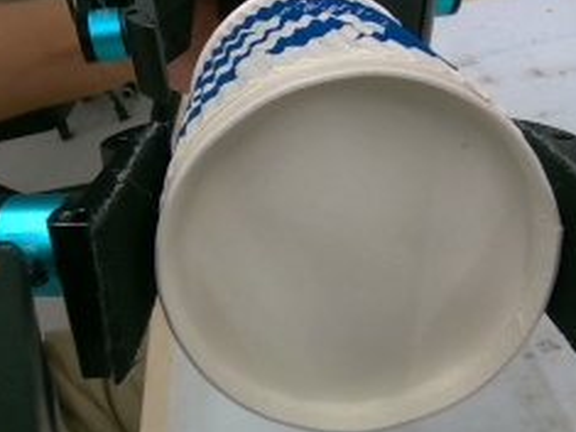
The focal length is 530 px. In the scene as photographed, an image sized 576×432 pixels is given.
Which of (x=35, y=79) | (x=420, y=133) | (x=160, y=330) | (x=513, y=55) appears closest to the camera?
(x=420, y=133)

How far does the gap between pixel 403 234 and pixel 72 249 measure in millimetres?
46

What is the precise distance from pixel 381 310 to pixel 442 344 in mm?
12

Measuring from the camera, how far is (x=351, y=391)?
8.7 cm

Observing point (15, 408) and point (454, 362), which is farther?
point (454, 362)

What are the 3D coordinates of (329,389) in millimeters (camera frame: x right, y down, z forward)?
(7, 28, 87)

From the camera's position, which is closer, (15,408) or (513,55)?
(15,408)

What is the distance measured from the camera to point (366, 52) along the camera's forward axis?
6.9 centimetres

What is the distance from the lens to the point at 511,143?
71mm

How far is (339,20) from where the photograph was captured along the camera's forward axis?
0.09 m

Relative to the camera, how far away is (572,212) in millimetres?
82

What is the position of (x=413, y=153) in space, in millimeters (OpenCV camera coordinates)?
(17, -8, 71)

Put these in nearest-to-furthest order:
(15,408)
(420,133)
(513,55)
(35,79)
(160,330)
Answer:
1. (15,408)
2. (420,133)
3. (160,330)
4. (35,79)
5. (513,55)

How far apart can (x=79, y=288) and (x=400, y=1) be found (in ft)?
0.45

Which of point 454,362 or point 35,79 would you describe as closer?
point 454,362

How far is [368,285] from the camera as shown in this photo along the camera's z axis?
3.12 inches

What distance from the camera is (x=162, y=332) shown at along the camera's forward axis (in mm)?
269

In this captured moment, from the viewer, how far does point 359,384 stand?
8.6 cm

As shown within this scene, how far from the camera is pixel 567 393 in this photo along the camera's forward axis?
20.5cm

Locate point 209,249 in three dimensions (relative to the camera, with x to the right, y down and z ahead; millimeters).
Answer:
(-11, 5, 77)

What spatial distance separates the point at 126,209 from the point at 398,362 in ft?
0.16

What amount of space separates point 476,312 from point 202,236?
0.04 m
